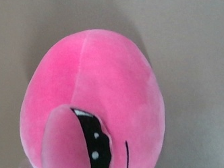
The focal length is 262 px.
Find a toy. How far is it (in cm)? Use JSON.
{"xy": [98, 97], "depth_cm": 18.8}
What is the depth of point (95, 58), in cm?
20.5
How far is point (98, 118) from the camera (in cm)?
17.7
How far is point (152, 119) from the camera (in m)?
0.215
